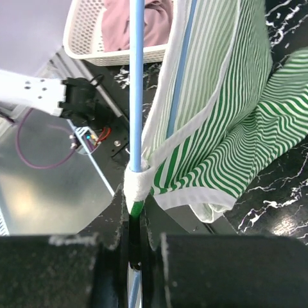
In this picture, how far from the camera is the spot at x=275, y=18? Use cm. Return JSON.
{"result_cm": 50.1}
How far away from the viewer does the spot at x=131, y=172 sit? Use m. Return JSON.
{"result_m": 0.098}
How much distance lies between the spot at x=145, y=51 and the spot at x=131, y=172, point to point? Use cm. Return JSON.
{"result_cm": 46.5}
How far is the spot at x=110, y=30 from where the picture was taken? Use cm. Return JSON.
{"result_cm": 59.7}
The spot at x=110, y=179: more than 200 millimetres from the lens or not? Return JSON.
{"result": true}
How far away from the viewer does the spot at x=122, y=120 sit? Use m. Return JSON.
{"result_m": 0.590}
